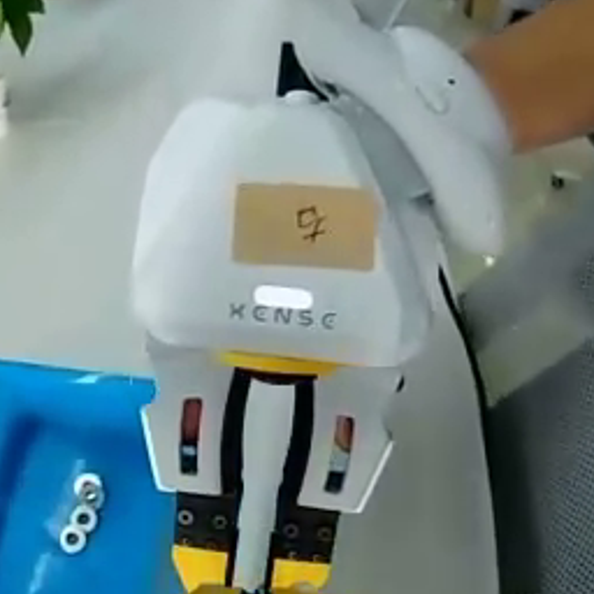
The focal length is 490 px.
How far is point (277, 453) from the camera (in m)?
0.281
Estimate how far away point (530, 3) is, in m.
3.195
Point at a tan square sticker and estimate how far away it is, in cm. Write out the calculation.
Pixel: (286, 226)
Opposite edges: (236, 221), (375, 230)
Apparent size = √((375 − 236)² + (230 − 221)²) = 139 px
True size ≈ 2.5 cm
Depth = focal length × true size ÷ apparent size = 490 × 2.5 ÷ 139 = 8.8 cm
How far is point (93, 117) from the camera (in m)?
0.535
